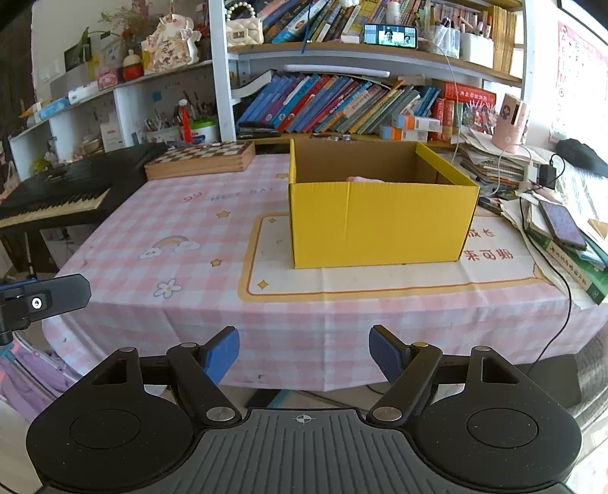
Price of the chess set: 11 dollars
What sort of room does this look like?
It looks like a cluttered home study or living area with bookshelves.
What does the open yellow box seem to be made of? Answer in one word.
Cardboard
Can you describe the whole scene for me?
A robot gripper with two black jaws faces a cloth-covered table that holds an open box and a folded chessboard. Shelves packed with books and small items stand behind the table. A black keyboard instrument is on the left, and papers, a phone and cables are piled on the right.
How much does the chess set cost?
The chess set costs 11 dollars.
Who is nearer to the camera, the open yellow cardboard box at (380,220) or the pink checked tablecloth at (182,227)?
open yellow cardboard box
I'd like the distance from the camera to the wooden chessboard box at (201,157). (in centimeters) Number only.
65.5
